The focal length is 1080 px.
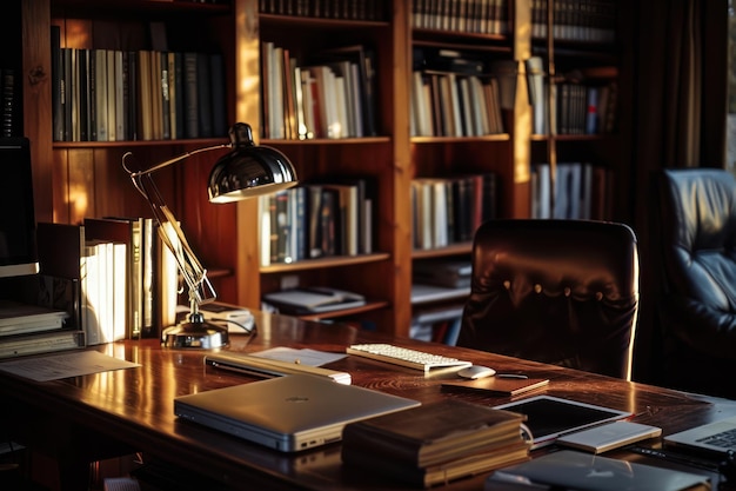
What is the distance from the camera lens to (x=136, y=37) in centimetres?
351

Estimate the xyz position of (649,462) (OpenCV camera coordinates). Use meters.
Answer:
(0.45, 0.35, 1.73)

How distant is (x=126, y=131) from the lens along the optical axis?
3.31 metres

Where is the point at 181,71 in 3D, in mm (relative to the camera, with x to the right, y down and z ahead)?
(-589, -550, 3402)

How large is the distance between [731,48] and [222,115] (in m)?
2.41

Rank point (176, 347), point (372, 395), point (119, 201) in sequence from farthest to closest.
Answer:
point (119, 201) → point (176, 347) → point (372, 395)

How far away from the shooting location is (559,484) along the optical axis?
151cm

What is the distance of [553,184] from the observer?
181 inches

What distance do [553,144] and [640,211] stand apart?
0.56 m

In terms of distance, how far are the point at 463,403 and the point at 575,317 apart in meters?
0.98

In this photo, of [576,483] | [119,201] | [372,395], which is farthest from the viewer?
[119,201]

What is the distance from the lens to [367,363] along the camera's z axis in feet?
8.14

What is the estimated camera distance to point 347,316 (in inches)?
163

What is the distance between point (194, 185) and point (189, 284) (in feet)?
2.95

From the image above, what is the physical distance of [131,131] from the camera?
3316 mm

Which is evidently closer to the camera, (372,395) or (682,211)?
(372,395)

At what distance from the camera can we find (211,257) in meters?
3.63

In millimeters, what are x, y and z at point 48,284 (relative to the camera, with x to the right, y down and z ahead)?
(-824, 100, 2779)

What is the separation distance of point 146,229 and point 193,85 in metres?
0.75

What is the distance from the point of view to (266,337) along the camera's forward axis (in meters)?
2.79

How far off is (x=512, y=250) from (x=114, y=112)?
1286 millimetres

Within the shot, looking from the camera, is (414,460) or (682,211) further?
(682,211)
